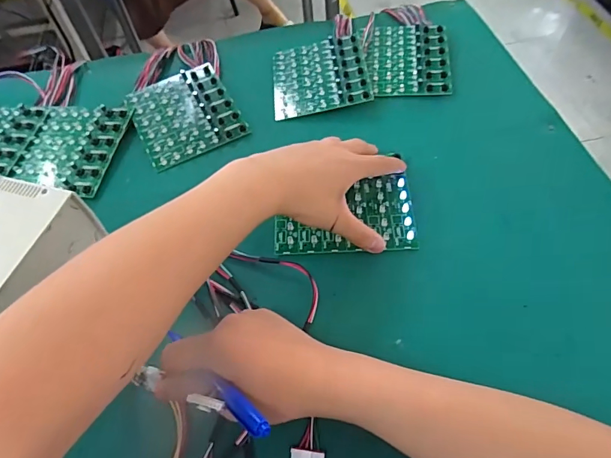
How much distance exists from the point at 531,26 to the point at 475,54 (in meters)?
1.360

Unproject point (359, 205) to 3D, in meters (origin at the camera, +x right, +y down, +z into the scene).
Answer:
(0.054, -0.023, 0.434)

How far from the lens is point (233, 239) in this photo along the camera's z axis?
310 millimetres

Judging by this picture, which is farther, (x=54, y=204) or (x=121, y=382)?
(x=54, y=204)

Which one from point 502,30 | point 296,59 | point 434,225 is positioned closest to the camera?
point 434,225

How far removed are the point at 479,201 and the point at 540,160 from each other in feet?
0.279

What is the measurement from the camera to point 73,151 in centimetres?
50.6

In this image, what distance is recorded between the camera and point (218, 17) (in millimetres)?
2072

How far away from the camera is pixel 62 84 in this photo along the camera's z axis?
577 mm

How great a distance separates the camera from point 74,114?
540mm

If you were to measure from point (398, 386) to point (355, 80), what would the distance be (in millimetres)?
366

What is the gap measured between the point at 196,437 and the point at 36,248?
19.9 centimetres

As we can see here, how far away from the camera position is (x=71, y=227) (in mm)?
380

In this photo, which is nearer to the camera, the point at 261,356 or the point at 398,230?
the point at 261,356

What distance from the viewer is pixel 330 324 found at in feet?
1.227

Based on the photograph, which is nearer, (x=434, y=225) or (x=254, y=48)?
(x=434, y=225)

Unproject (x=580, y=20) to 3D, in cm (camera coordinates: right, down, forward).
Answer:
(103.3, -78.3, 162.5)

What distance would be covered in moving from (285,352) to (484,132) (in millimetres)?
329

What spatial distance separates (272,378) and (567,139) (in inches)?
15.43

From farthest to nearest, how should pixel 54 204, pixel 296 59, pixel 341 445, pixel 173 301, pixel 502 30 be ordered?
pixel 502 30
pixel 296 59
pixel 54 204
pixel 341 445
pixel 173 301

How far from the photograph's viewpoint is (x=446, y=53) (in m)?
0.549

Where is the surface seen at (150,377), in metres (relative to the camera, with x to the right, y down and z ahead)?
(-0.112, 0.107, 0.313)

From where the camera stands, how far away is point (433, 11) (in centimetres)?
61.0
